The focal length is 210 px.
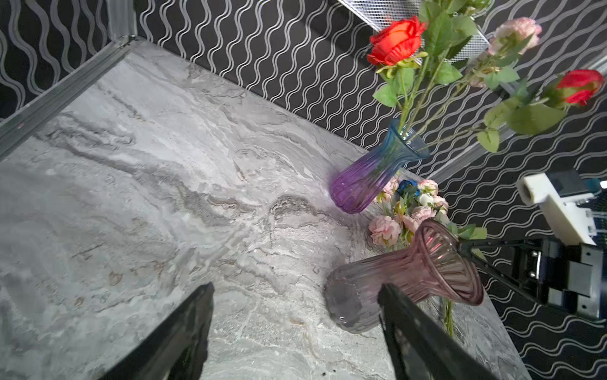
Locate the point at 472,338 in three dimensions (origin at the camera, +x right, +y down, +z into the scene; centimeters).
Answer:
(41.7, 35.7, 50.8)

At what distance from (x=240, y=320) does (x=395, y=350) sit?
0.901 feet

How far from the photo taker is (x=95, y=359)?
217 mm

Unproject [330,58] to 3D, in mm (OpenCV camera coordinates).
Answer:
(93, -338, 628)

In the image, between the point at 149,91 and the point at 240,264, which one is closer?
the point at 240,264

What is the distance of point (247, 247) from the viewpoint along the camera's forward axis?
36.6 centimetres

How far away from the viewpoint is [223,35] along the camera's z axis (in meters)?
0.58

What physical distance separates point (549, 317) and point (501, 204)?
0.31 m

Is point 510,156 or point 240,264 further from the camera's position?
point 510,156

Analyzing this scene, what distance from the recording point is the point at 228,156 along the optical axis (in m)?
0.46

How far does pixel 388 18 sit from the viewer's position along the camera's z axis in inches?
17.62

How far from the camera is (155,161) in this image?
1.220 ft

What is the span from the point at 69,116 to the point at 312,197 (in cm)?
46.3

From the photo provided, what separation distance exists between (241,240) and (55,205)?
244 mm

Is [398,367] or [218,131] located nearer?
[398,367]

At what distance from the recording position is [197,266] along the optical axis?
0.31 m

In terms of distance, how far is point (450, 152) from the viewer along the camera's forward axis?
34.25 inches
